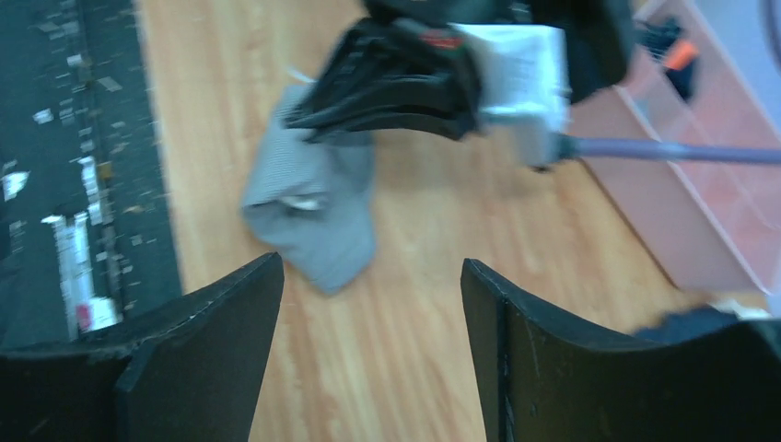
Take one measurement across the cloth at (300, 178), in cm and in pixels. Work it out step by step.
True span ~ 10.4 cm
Edge pixels: (259, 147), (374, 234)
Span in the image = sqrt((374 - 259)**2 + (234 - 147)**2) = 144 px
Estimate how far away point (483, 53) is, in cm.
18.6
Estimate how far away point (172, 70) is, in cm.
27.9
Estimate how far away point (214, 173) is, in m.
0.274
